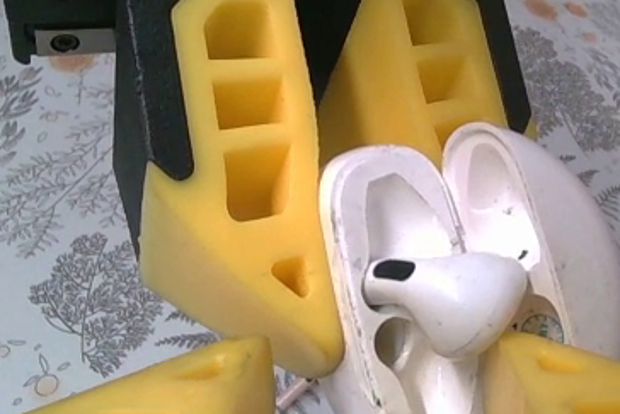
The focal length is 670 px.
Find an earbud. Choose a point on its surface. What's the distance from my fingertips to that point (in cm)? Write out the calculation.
Where the fingertips would meet: at (377, 365), depth ~ 9.3 cm
Earbud: at (452, 292), depth ~ 8.5 cm
Forward = object depth - fingertip depth = 8.5 - 9.3 = -0.8 cm
Right of the fingertips ~ 0.9 cm
Down from the fingertips ~ -1.3 cm
Straight-line distance = sqrt(forward**2 + right**2 + down**2) = sqrt((-0.8)**2 + 0.9**2 + (-1.3)**2) = 1.8 cm
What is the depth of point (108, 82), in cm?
41.8
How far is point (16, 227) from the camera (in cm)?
32.7
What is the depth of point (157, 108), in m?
0.093
